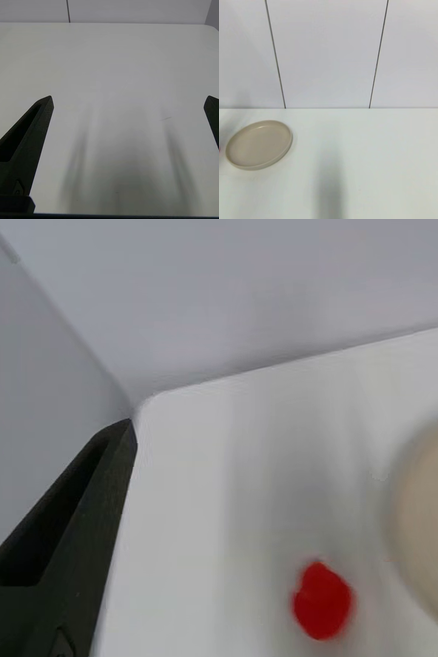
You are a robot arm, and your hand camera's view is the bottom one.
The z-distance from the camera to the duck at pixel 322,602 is 33.7 cm.
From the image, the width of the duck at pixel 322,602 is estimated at 4.6 cm.
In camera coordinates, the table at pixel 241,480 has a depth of 44.9 cm.
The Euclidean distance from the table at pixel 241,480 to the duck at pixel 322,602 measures 15.3 cm.
